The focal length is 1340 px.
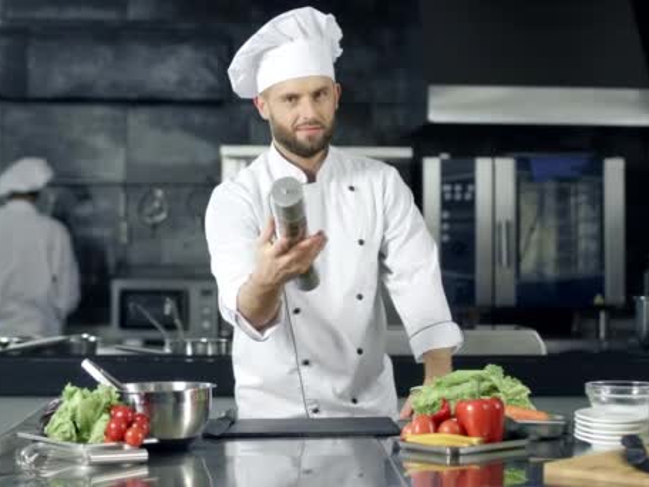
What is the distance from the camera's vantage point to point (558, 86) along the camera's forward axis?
661 cm

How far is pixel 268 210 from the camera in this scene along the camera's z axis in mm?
3259

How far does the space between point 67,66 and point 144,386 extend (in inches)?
194

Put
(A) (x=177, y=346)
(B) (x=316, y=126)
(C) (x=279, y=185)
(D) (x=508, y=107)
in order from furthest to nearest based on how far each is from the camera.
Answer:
(D) (x=508, y=107), (A) (x=177, y=346), (B) (x=316, y=126), (C) (x=279, y=185)

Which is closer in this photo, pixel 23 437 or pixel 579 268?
pixel 23 437

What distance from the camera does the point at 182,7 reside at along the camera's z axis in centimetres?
730

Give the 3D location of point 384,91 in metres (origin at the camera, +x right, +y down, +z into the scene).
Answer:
(0.33, -0.82, 7.29)

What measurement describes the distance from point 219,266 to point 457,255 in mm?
3808

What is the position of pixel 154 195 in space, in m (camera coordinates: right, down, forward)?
(-0.93, -0.26, 7.36)

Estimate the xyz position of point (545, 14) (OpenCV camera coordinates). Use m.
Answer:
(1.12, -1.16, 6.77)

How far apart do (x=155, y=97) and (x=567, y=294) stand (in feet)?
7.98

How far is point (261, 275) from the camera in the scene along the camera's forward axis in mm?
2630

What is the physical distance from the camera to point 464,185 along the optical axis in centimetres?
672

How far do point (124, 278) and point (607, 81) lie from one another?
2.75 m

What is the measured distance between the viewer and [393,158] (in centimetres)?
683

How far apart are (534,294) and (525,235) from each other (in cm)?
30

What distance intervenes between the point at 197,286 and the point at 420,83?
1529 mm

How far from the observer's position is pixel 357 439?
8.40 feet

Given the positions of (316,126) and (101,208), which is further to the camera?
(101,208)

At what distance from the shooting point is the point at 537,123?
659 cm

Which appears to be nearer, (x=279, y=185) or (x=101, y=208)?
(x=279, y=185)

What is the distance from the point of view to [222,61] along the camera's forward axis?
7210 mm

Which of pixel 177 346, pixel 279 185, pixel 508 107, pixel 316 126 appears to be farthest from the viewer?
pixel 508 107
